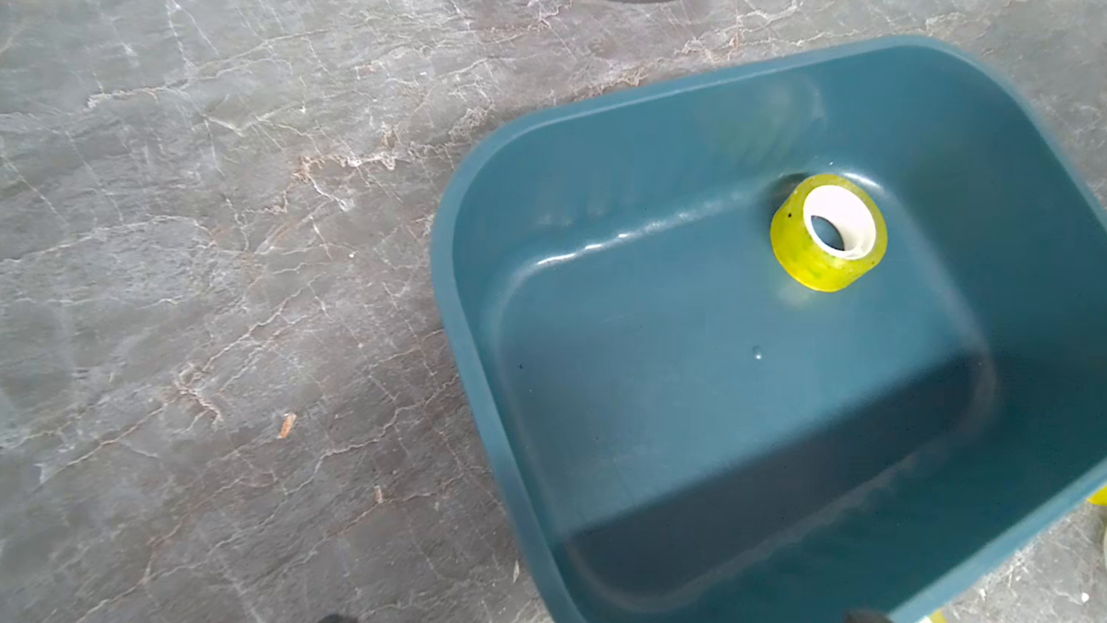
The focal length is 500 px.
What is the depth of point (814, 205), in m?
0.228
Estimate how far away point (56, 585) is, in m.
0.149
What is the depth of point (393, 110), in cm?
21.9
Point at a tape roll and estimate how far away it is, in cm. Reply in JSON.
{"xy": [822, 263], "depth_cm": 22.1}
